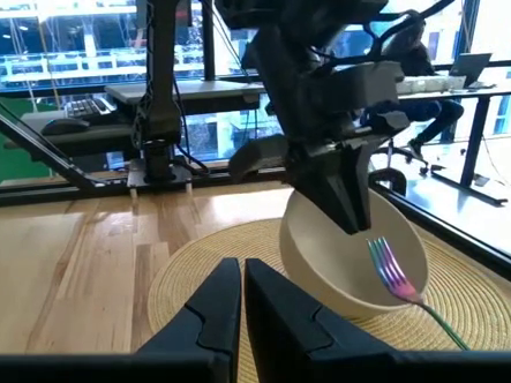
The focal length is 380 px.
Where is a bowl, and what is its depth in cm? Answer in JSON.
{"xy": [327, 261], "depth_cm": 39.6}
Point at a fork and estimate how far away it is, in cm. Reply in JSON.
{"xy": [399, 286], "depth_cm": 32.7}
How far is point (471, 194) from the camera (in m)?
3.04
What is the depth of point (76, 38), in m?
3.10
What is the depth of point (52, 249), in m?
0.53
